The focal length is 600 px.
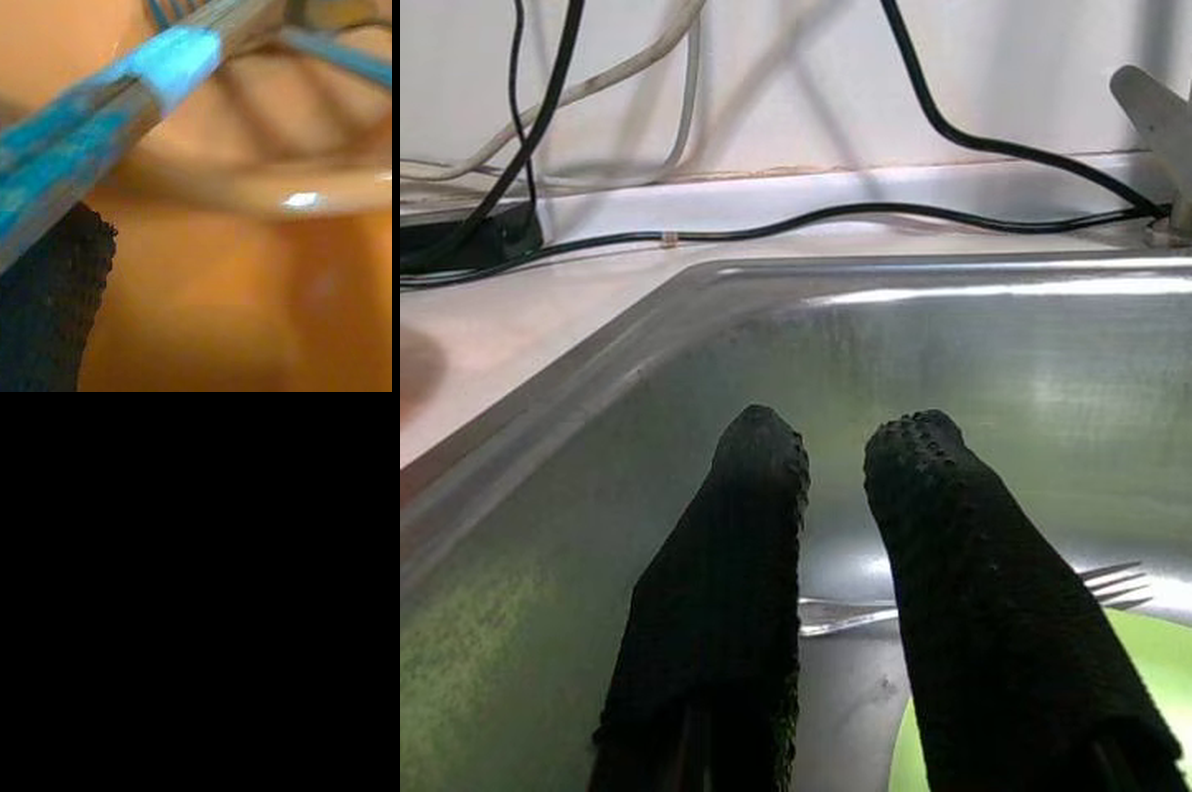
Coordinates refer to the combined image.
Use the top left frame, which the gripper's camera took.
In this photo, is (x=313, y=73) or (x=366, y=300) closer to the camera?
(x=366, y=300)

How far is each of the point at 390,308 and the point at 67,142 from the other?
8.1 centimetres

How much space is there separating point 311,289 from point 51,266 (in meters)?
0.071

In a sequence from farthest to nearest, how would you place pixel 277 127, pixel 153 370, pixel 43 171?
pixel 277 127 → pixel 153 370 → pixel 43 171

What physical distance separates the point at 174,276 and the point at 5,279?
69 millimetres

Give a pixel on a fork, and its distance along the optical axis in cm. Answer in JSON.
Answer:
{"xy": [158, 5], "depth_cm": 18.1}

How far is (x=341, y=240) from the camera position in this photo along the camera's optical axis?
140mm

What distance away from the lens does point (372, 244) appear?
0.138m

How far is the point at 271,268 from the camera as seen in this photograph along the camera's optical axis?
136 mm

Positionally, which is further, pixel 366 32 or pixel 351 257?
pixel 366 32

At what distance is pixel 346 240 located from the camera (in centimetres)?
14.0

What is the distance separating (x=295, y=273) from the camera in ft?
0.441

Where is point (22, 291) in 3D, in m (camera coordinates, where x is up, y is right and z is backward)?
(-0.011, -0.020, -0.071)

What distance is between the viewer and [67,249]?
8.1 centimetres

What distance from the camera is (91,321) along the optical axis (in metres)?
0.091

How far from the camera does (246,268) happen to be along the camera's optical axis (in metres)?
0.136

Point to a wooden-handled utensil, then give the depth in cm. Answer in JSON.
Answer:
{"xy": [61, 143], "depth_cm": 8.0}

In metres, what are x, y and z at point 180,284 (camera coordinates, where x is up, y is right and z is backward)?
(-0.020, -0.003, -0.134)
